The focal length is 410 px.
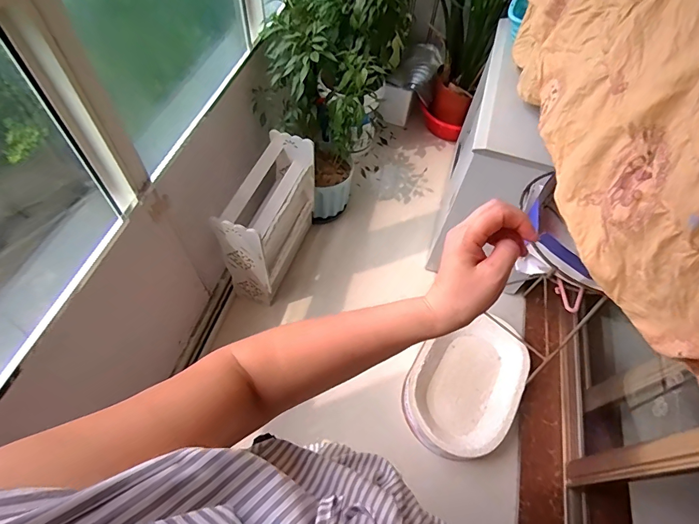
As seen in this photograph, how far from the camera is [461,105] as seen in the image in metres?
2.02

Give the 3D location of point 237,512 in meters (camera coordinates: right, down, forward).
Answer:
(-0.068, 0.151, 0.246)

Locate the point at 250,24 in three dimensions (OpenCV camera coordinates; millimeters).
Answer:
(-341, -817, 1403)

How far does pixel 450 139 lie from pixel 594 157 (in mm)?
1524

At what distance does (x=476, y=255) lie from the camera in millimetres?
357

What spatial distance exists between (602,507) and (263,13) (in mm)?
1985

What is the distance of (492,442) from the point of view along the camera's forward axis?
1.35 meters

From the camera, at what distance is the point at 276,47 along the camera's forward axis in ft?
4.30

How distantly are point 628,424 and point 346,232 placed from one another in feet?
4.17

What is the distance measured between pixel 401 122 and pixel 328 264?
3.121ft

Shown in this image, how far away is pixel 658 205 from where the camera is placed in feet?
1.94

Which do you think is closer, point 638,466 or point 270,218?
point 638,466

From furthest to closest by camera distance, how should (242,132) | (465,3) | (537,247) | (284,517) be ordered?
(465,3), (242,132), (537,247), (284,517)

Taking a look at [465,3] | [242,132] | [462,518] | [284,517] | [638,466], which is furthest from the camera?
[465,3]

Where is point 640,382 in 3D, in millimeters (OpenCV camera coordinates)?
(871, 362, 1219)

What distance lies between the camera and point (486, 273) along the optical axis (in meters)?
0.35

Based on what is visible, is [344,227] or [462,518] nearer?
[462,518]

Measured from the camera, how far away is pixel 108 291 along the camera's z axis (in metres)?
1.33

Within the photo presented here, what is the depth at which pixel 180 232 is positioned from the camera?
125.6cm

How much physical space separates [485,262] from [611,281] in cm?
49.1

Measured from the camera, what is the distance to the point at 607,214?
0.68 meters

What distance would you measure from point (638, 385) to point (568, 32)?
3.352ft

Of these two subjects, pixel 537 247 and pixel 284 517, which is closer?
pixel 284 517
